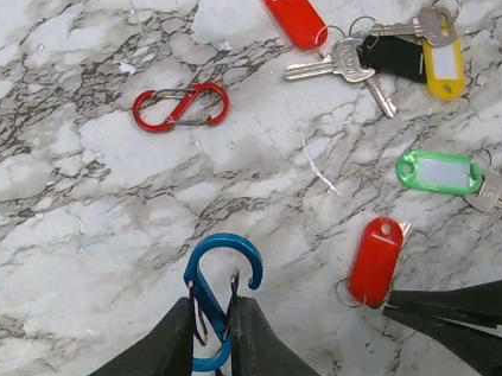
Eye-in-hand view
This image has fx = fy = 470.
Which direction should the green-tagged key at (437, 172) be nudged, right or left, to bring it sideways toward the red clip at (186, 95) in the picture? Left.
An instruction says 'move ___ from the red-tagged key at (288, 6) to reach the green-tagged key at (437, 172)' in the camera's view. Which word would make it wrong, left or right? Left.
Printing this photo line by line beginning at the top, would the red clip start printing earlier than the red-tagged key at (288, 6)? No.
